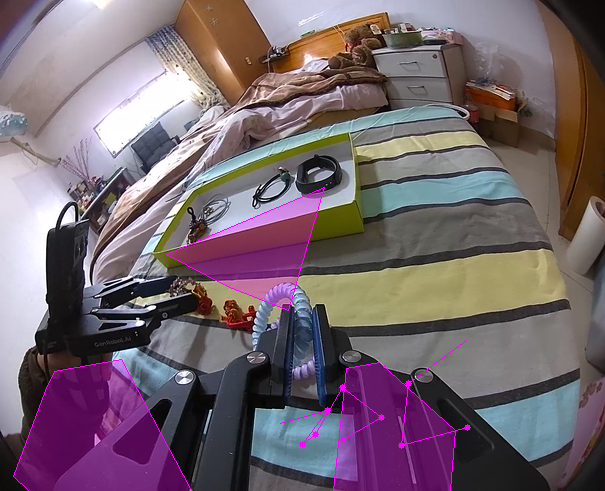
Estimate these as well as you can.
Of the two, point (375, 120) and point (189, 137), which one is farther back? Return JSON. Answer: {"estimate": "point (189, 137)"}
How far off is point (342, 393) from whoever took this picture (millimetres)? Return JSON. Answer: {"estimate_mm": 61}
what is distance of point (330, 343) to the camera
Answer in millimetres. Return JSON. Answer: {"estimate_mm": 82}
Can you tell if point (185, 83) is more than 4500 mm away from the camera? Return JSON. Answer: {"estimate": false}
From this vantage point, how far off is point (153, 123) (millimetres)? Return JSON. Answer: {"estimate_mm": 2085}
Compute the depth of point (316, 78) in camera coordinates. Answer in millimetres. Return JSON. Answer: {"estimate_mm": 1065}
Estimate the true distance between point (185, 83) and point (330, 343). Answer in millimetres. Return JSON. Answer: {"estimate_mm": 3203}
